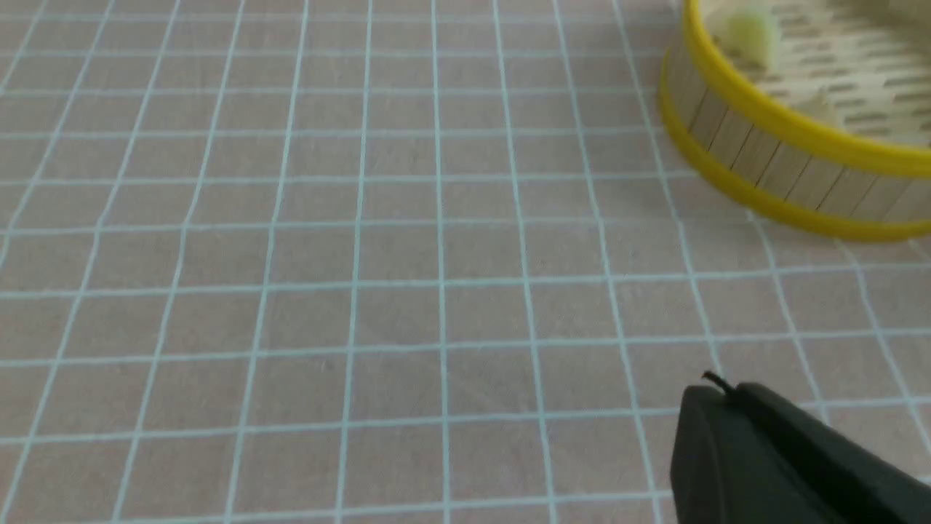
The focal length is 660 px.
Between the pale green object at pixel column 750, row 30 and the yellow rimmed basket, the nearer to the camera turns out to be the yellow rimmed basket.
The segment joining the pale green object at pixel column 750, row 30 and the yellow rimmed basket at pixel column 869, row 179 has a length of 138 millimetres.
